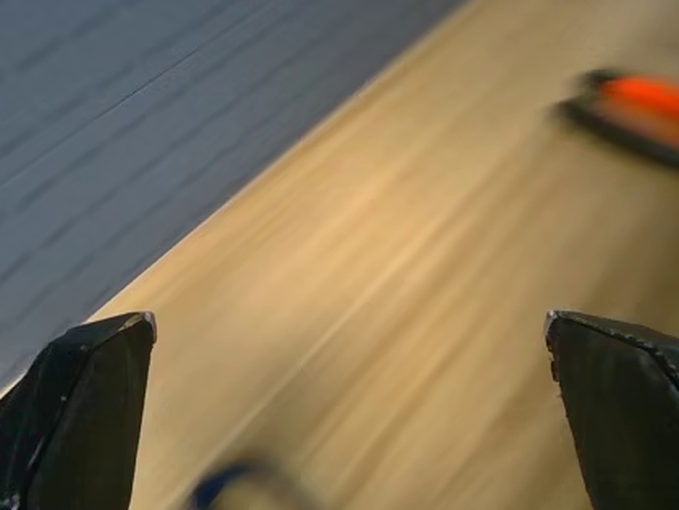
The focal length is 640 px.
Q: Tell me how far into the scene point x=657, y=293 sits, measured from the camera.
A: 30.3 cm
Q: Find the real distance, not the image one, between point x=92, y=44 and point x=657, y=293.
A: 26.7 cm
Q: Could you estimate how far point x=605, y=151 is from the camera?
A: 36.1 cm
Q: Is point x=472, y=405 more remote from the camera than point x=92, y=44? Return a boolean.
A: True
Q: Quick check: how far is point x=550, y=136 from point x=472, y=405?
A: 17.5 cm
